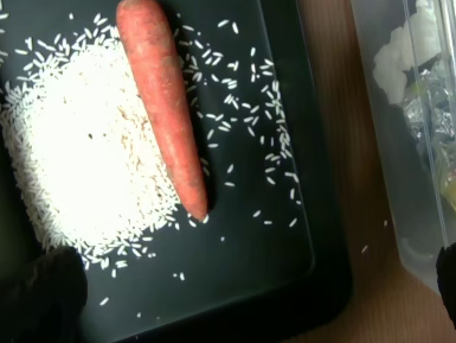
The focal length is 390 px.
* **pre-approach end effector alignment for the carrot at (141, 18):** Left: 0.065 meters / up: 0.034 meters
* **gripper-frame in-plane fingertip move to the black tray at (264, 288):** Right: 0.005 meters / down: 0.144 meters
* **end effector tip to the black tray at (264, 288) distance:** 0.188 meters
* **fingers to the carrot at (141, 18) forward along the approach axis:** 0.150 meters
